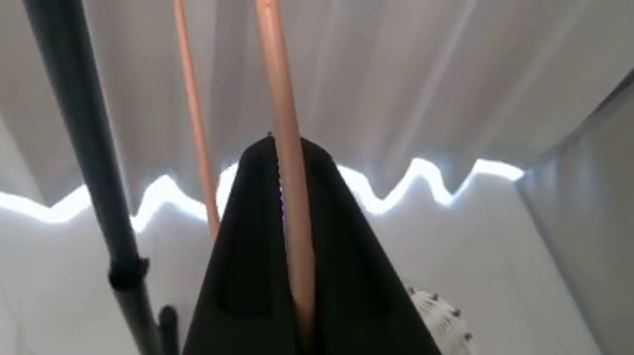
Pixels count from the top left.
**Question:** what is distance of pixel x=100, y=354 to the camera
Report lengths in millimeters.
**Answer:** Roughly 1013 mm from the viewpoint.

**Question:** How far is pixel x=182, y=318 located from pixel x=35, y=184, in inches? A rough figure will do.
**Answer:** Around 17 in, point to point.

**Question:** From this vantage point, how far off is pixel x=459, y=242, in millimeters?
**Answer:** The camera is 1314 mm from pixel x=459, y=242.

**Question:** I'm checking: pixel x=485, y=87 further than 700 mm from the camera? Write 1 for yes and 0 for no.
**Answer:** 1

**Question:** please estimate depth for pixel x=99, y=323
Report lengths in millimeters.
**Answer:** 1039 mm, roughly.

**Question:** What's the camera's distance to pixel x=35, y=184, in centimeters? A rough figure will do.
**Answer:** Depth: 104 cm.

